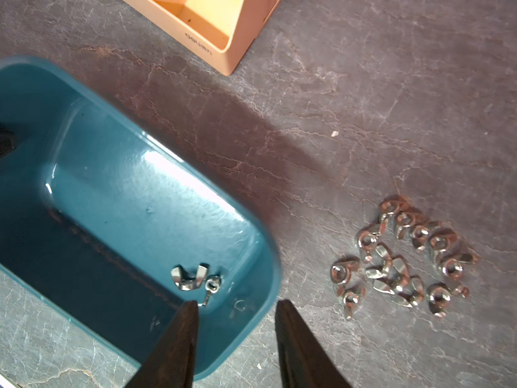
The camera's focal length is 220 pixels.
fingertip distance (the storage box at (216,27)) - 25.5 cm
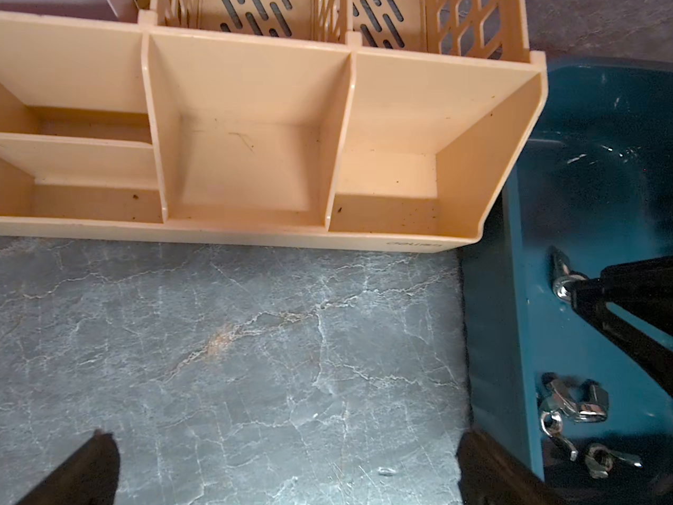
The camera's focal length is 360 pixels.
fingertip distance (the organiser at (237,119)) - 15.3 cm
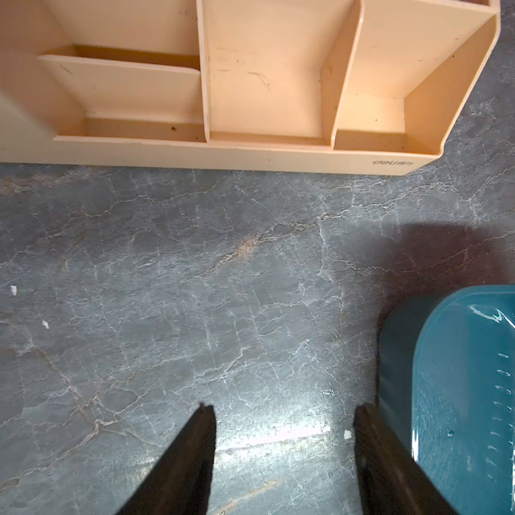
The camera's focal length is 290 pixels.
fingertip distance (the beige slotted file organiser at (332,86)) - 17.7 cm
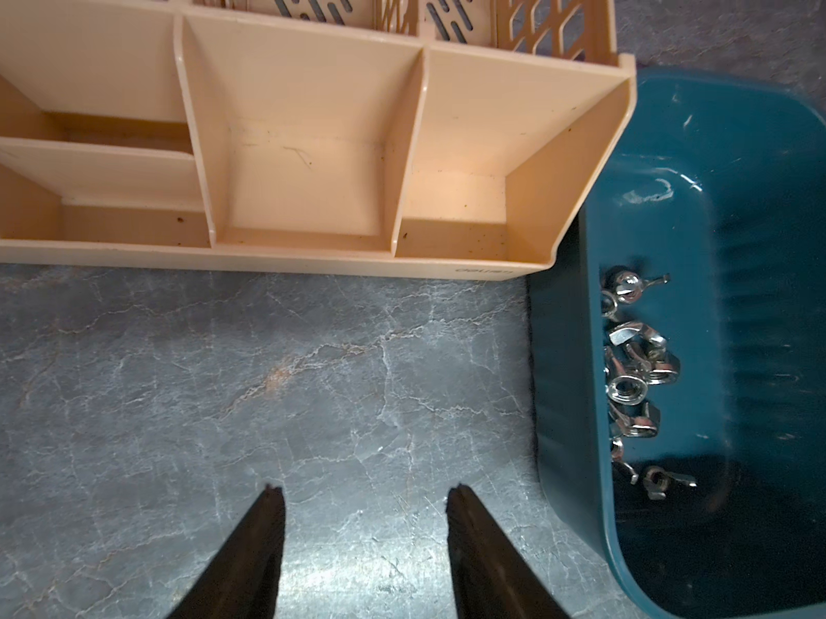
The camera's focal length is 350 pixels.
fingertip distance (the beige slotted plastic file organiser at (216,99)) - 15.5 cm
